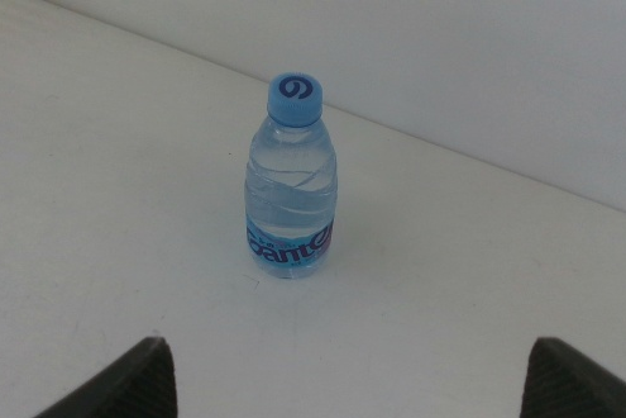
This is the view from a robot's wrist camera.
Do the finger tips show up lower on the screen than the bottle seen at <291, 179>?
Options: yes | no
yes

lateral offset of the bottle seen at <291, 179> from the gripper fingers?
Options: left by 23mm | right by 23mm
left by 23mm

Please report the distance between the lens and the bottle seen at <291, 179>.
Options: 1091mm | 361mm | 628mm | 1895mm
361mm

